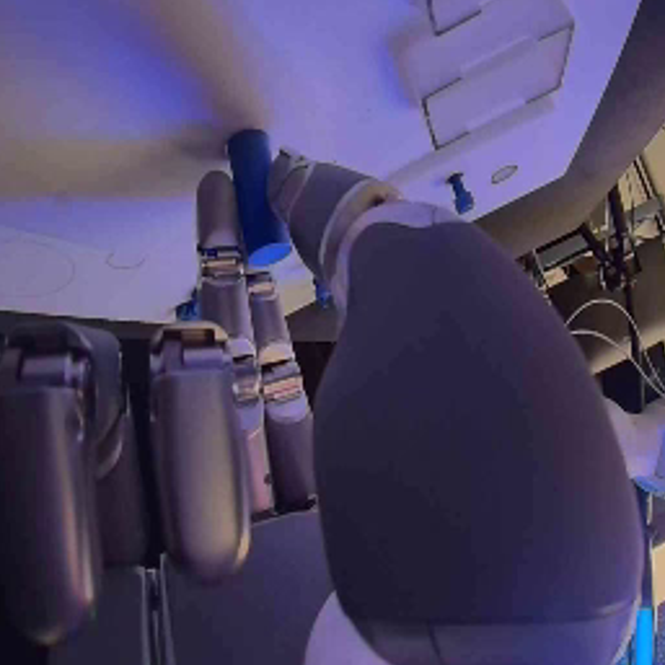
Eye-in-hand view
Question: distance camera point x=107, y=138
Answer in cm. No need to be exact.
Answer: 11 centimeters

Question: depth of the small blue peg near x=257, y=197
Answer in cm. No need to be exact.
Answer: 11 centimeters

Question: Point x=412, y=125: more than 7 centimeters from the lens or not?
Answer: yes

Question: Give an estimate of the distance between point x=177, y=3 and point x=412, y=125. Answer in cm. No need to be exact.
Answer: 12 centimeters

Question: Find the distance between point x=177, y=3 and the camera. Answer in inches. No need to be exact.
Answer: 3 inches

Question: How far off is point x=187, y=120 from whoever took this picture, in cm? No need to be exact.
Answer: 11 centimeters

